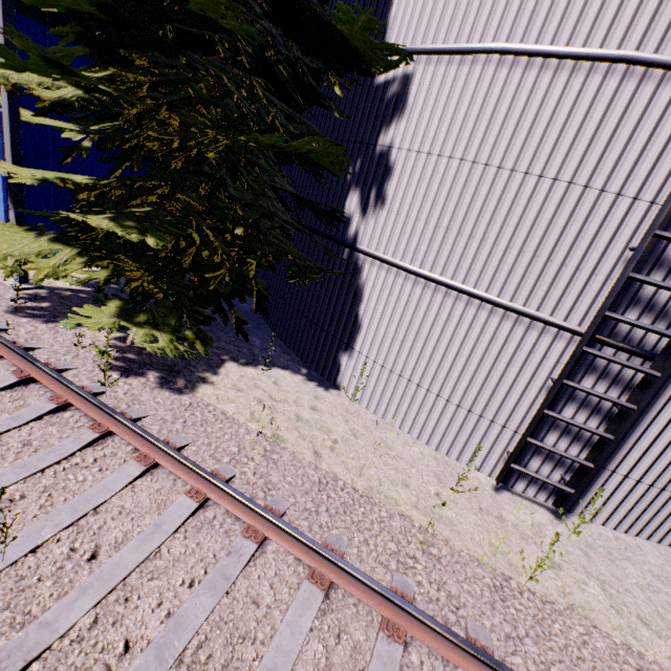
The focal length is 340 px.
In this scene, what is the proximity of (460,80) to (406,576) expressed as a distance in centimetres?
644

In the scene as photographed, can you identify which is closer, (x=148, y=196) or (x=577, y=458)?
(x=577, y=458)

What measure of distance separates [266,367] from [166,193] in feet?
13.2

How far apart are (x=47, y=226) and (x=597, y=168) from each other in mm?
11723

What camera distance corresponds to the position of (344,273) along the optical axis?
624cm

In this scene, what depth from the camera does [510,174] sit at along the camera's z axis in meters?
4.68

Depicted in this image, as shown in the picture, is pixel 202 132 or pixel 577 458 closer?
pixel 577 458

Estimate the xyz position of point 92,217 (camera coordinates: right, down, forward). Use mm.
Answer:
(-3668, -1783, 5070)

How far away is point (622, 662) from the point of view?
3457 mm

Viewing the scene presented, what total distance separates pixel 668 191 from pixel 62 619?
729 cm

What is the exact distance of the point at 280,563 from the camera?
10.8 feet

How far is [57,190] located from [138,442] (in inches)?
350

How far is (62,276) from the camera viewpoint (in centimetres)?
593

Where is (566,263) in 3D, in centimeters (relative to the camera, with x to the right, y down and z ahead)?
(316, -98, 459)

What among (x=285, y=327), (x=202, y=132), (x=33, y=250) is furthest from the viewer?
(x=285, y=327)

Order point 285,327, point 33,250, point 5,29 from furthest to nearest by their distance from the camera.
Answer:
point 285,327, point 33,250, point 5,29

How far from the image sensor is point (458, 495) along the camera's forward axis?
5113mm

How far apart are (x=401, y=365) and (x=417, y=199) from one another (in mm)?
2809

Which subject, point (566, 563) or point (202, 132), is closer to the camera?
point (566, 563)

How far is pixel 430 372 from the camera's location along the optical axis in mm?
5777

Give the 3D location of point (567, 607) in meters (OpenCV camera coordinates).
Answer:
(2.71, 3.18, 3.92)

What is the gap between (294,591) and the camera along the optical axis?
123 inches

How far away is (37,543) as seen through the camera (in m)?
2.86
